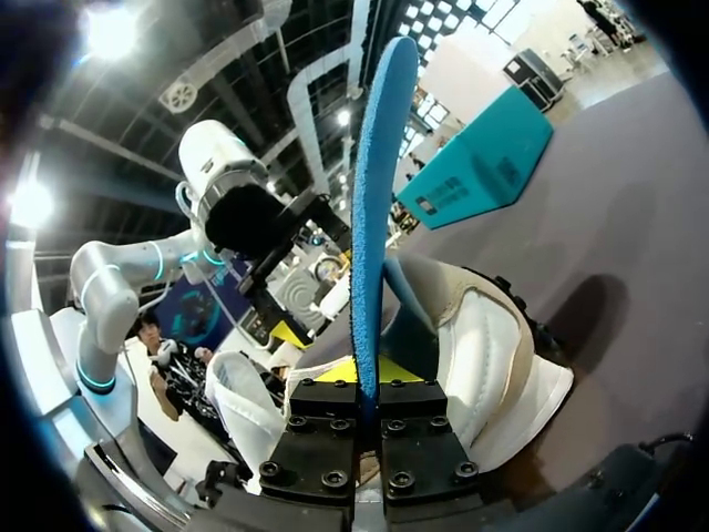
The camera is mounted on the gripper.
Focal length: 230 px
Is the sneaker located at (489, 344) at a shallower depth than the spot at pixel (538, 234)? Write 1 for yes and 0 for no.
1

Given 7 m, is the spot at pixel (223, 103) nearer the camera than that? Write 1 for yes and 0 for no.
1

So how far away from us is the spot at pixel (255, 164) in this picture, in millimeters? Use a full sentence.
The depth of the spot at pixel (255, 164) is 237 mm.

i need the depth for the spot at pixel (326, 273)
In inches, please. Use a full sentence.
Relative to the camera, the spot at pixel (326, 273) sits at a depth of 124.3 in.

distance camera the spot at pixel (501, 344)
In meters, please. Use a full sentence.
The spot at pixel (501, 344) has a depth from the camera of 0.086 m.

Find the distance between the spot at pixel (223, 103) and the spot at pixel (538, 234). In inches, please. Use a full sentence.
The 3D distance between the spot at pixel (223, 103) and the spot at pixel (538, 234) comes to 243.0 in.

